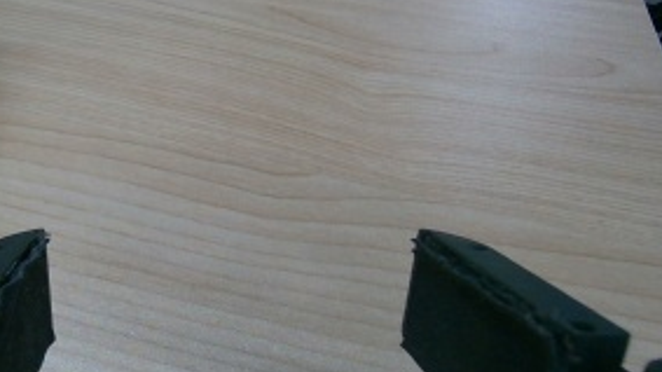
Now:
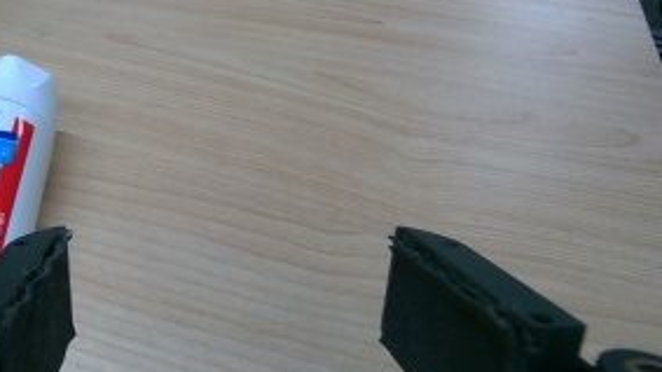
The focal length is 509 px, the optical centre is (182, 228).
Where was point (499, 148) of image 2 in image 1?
[465, 81]
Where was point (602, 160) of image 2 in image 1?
[577, 90]
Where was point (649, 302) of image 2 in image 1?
[628, 238]
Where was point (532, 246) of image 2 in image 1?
[501, 183]
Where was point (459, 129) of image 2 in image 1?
[422, 62]
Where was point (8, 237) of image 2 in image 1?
out of view
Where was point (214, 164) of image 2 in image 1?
[148, 106]
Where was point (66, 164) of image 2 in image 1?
out of view
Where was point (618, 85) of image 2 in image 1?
[594, 13]
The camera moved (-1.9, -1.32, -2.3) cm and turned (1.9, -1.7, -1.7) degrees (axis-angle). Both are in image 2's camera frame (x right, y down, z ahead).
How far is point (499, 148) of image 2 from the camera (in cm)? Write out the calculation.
Match in image 1: (465, 81)
Lens distortion: small
With the camera's turn undone = (465, 81) rotated by (-1.9, 1.7, 1.7) degrees = (487, 105)
Shift in y = 105 − 148 = -43 px
Pixels from centre = 105 − 228 = -123 px
Depth = (focal length × move down − pixels from centre × move ahead) ÷ shift = (509 × (-1.32) − (-123) × (-2.3)) ÷ (-43) = (-671.88 − 282.9) ÷ (-43) = -954.78 ÷ (-43) = 22.2 cm
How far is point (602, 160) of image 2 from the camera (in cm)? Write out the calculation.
Match in image 1: (577, 90)
Lens distortion: small
With the camera's turn undone = (577, 90) rotated by (-1.9, 1.7, 1.7) degrees = (602, 117)
Shift in y = 117 − 160 = -43 px
Pixels from centre = 117 − 228 = -111 px
Depth = (focal length × move down − pixels from centre × move ahead) ÷ shift = (509 × (-1.32) − (-111) × (-2.3)) ÷ (-43) = (-671.88 − 255.3) ÷ (-43) = -927.18 ÷ (-43) = 21.6 cm
